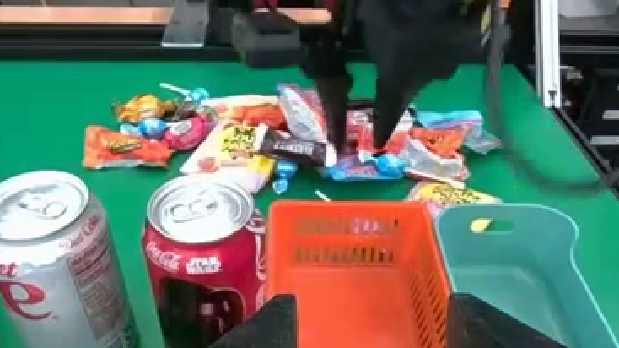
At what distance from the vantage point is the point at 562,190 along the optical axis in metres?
0.512

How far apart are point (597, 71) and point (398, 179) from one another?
1.282ft

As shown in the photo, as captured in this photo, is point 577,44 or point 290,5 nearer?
point 577,44

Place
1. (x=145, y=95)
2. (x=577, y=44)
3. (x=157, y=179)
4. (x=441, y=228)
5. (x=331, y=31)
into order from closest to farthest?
(x=331, y=31), (x=441, y=228), (x=157, y=179), (x=145, y=95), (x=577, y=44)

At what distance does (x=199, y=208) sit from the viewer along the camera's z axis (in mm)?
280

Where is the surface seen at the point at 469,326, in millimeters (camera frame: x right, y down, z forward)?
(27, 25, 89)

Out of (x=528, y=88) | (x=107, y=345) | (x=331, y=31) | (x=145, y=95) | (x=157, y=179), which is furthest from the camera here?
(x=528, y=88)

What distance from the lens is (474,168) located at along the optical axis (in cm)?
53.3

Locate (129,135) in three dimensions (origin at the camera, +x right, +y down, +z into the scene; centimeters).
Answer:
(-16.7, -3.4, 50.7)

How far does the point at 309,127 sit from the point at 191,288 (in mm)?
271

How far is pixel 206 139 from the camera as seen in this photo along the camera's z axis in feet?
1.725

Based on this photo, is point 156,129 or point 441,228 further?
point 156,129

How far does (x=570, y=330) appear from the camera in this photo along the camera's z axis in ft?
1.202

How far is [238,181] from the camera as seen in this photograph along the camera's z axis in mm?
482

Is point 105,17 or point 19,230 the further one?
point 105,17

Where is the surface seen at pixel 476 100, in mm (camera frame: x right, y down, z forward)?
(191, -83, 639)

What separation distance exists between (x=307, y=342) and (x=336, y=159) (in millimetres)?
187

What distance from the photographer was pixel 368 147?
0.510 m

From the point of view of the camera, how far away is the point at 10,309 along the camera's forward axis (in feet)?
0.922

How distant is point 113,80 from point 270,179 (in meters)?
0.260

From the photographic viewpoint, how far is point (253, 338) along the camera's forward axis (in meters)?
0.081

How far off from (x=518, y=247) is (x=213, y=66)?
419 mm

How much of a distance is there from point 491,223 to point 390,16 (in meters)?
0.181
